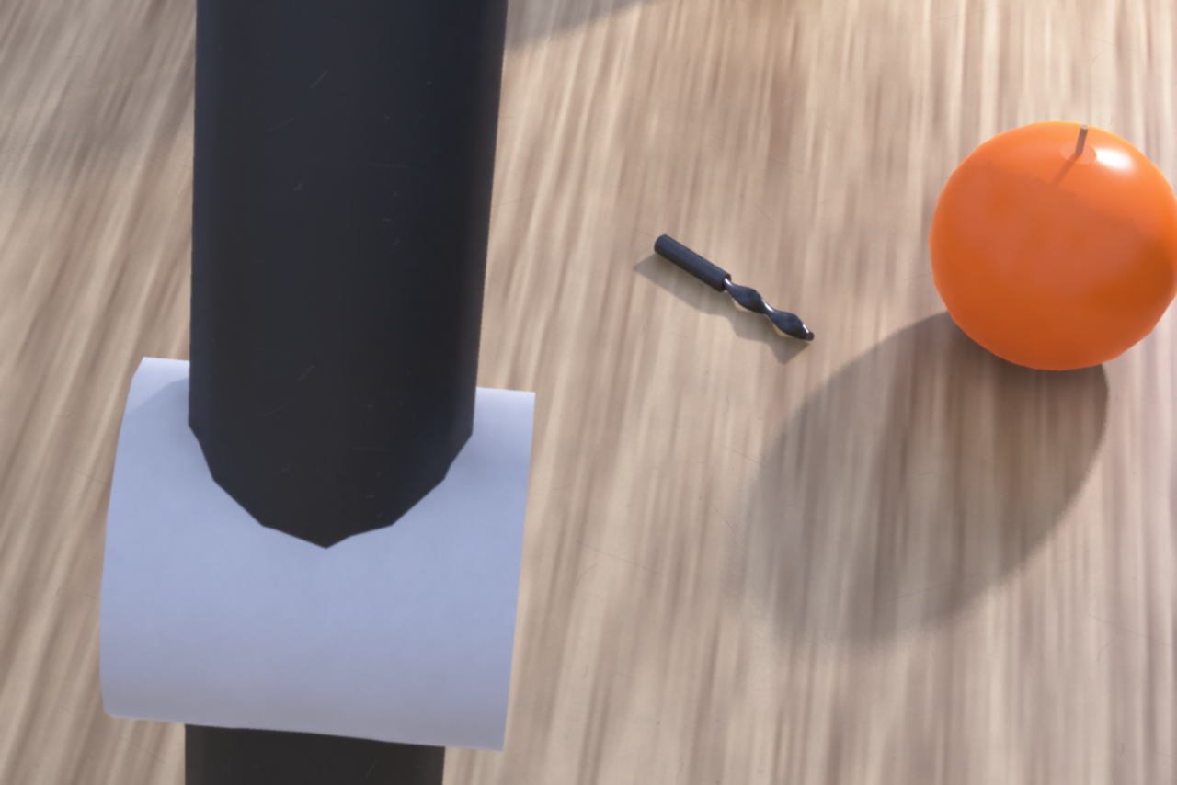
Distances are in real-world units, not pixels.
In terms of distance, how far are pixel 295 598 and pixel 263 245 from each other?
0.080 meters

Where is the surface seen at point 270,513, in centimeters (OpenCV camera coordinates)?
(-6.5, 2.5, 62.7)

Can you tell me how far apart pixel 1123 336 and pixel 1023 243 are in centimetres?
4.7

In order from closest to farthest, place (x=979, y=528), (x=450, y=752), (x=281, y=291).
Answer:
(x=281, y=291) → (x=450, y=752) → (x=979, y=528)

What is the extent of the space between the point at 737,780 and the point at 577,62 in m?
0.346

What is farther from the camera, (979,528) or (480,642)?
(979,528)

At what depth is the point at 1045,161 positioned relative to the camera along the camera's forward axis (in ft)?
3.165

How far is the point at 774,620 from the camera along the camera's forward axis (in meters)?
0.907

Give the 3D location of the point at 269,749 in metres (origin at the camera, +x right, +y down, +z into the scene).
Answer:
(-0.069, 0.078, 0.668)

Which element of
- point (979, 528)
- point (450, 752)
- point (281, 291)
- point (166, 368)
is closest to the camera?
point (281, 291)

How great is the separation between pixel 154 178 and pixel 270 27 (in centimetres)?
48.2

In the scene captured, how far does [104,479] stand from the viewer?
3.044 ft

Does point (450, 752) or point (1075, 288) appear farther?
point (1075, 288)

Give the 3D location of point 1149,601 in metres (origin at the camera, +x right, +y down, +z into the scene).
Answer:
(0.170, 0.063, 0.926)

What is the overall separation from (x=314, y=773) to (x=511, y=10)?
51.6 centimetres

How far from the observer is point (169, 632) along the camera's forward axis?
63.3 centimetres

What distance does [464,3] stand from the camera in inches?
22.50

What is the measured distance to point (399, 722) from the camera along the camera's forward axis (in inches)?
25.50

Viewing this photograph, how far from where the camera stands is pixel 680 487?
0.947 m

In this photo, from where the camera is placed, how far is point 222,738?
675 millimetres

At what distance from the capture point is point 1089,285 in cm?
95.4

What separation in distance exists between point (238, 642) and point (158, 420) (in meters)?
0.049

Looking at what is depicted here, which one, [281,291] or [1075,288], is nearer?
[281,291]
